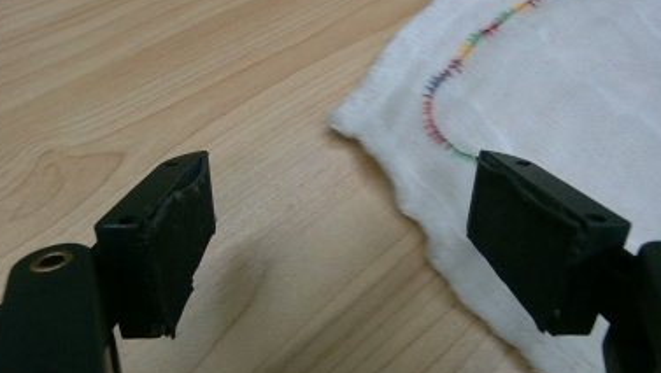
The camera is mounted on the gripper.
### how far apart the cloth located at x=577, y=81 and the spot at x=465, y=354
12.0 centimeters.

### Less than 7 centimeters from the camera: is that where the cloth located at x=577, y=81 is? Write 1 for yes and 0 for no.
0

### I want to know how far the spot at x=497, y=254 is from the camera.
9.3 centimeters.

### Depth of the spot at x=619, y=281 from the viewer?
7.1 centimeters.

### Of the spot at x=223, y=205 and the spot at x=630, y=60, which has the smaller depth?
The spot at x=223, y=205.

